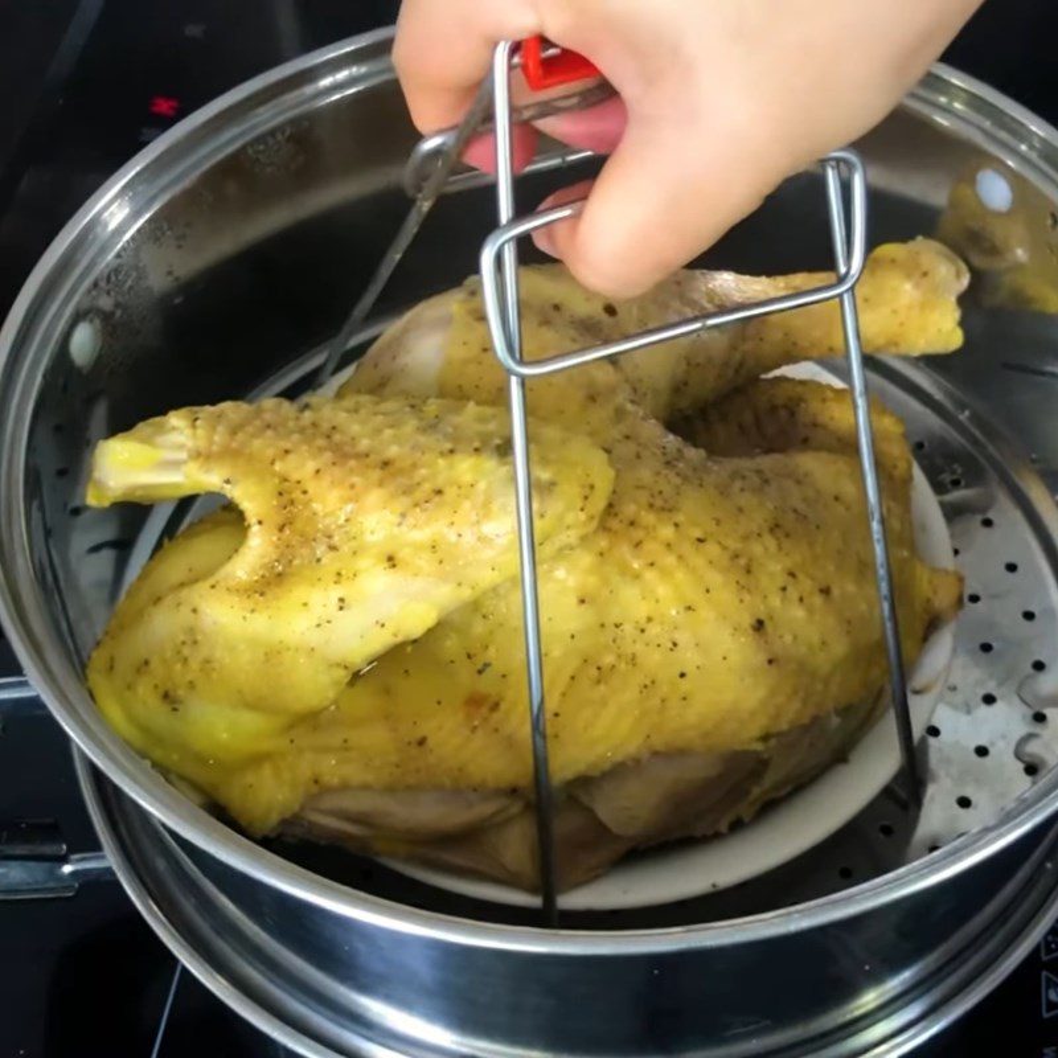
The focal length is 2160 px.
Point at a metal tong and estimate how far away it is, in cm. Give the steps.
Location: (519, 369)
Edges: (499, 45), (915, 799)
Span in the image = sqrt((915 - 499)**2 + (799 - 45)**2) = 861 px
Actual span ~ 20.0 cm
Depth = focal length * actual span / span in the image = 2160 * 20.0 / 861 = 50.2 cm
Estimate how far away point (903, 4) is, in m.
0.43
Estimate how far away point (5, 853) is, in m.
0.59
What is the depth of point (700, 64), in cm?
42.9
